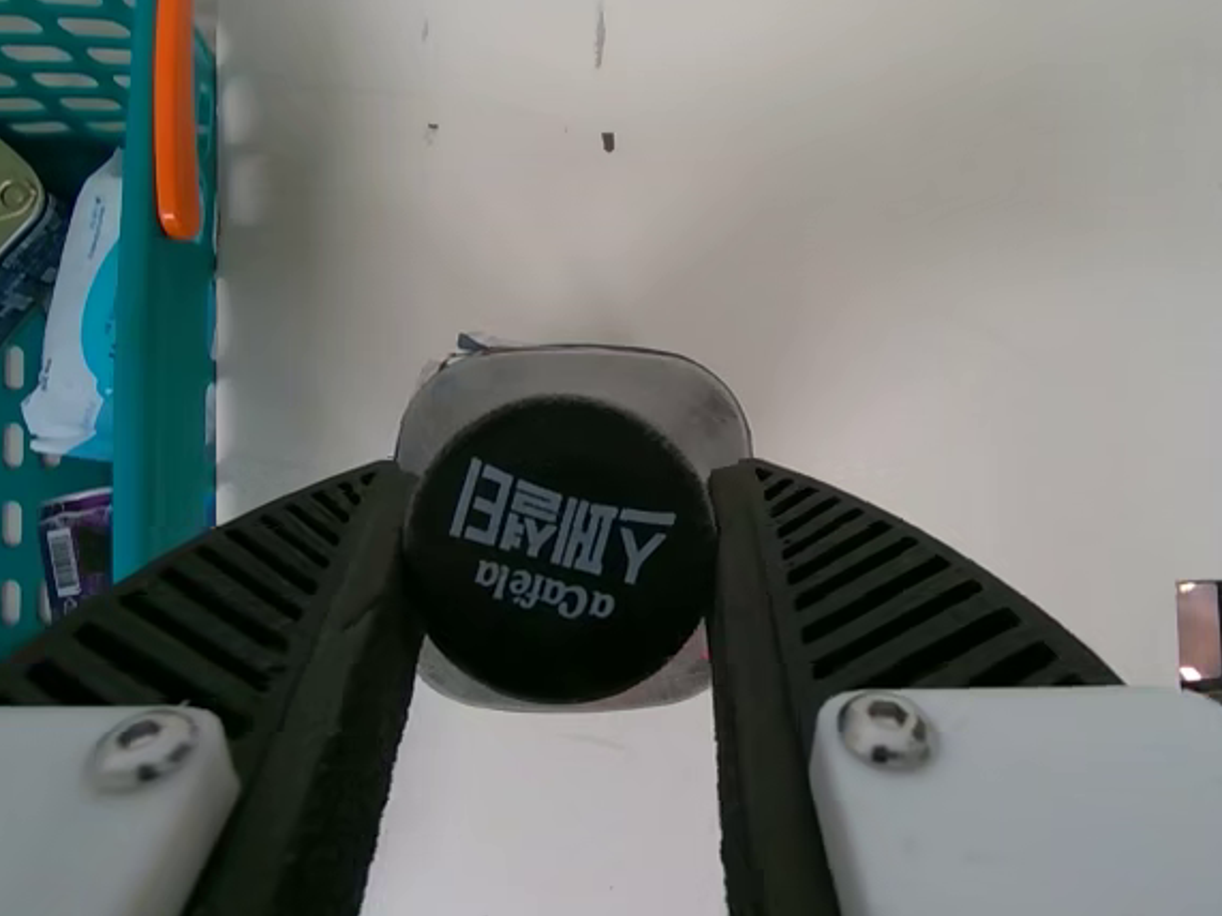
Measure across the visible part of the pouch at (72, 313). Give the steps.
True size: about 11.6 cm
Endpoints: (66, 453), (78, 195)
Apparent size = sqrt((78 - 66)^2 + (453 - 195)^2) = 258 px
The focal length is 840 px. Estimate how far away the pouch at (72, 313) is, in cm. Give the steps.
Distance = focal length * true size / apparent size = 840 * 11.6 / 258 = 37.8 cm
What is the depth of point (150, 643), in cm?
8.2
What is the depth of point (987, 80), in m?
0.288
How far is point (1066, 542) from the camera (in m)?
0.277
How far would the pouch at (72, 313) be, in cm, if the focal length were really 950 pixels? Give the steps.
Distance = focal length * true size / apparent size = 950 * 11.6 / 258 = 42.7 cm
